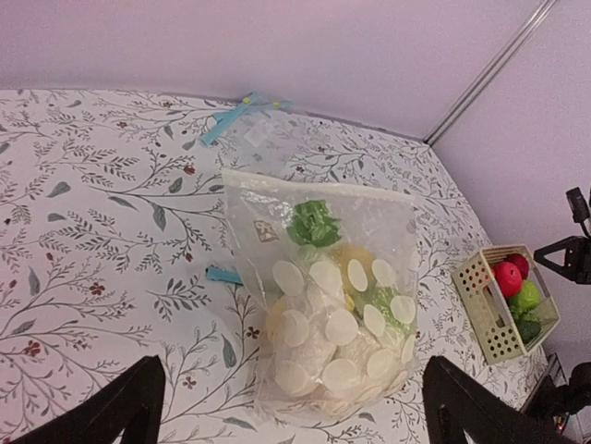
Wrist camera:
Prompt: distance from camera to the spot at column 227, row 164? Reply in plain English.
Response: About 445 mm.

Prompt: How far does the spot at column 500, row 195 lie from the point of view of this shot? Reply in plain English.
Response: Approximately 731 mm.

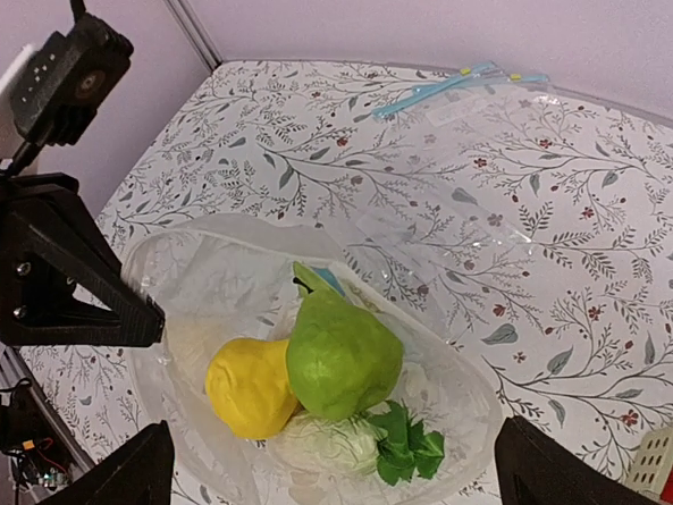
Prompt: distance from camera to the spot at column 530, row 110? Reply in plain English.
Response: About 442 mm.

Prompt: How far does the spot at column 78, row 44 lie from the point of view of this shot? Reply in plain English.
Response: Approximately 105 mm.

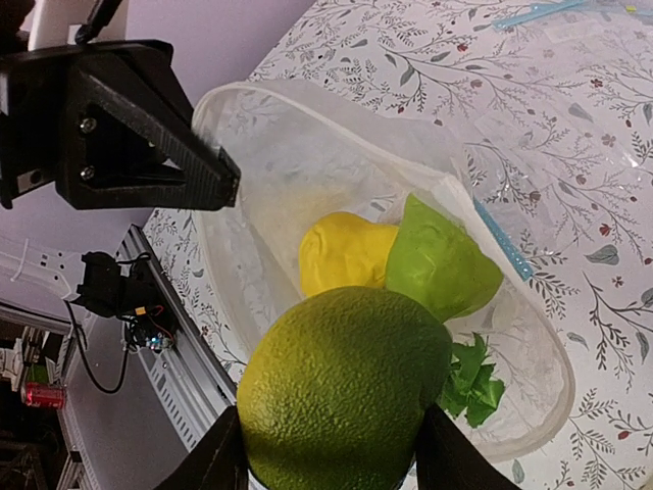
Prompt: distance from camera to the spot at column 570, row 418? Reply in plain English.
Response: About 217 mm.

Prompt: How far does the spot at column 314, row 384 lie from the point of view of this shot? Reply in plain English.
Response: Approximately 74 mm.

